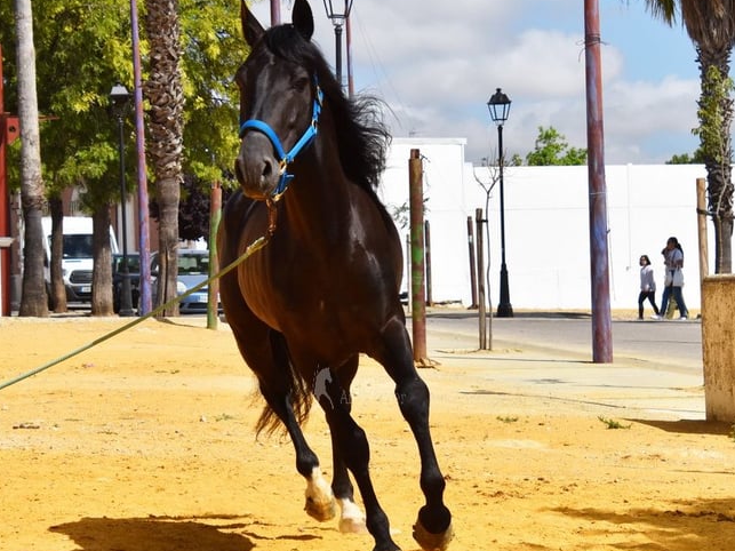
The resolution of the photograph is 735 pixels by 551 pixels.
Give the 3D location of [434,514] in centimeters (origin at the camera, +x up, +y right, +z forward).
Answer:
(-110, 31, 570)

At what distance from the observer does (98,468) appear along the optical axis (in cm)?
878

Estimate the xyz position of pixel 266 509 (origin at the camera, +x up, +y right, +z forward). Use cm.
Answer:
(-140, -60, 752)

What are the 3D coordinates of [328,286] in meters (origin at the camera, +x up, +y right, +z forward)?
(-0.05, -0.18, 5.75)

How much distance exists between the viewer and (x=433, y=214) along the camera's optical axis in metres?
50.0

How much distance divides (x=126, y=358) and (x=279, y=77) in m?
12.1

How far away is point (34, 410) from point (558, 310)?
105ft

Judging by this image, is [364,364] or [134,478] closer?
[134,478]

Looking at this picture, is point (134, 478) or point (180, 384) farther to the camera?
point (180, 384)

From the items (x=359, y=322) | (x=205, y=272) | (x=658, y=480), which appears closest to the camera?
(x=359, y=322)

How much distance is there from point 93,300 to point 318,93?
29030 mm

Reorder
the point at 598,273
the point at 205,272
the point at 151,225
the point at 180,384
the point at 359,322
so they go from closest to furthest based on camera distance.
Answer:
the point at 359,322, the point at 180,384, the point at 598,273, the point at 205,272, the point at 151,225

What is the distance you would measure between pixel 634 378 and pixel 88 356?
7.44 metres

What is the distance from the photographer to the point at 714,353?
1079 cm

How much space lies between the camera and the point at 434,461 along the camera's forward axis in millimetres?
5769

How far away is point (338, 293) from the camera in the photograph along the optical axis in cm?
575

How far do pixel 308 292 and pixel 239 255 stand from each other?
1.71 meters

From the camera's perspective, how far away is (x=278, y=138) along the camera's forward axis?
5.34m

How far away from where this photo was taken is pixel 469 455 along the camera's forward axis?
368 inches

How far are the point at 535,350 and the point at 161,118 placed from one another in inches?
475

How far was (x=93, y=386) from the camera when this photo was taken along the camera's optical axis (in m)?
14.1

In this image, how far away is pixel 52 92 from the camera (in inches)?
1428
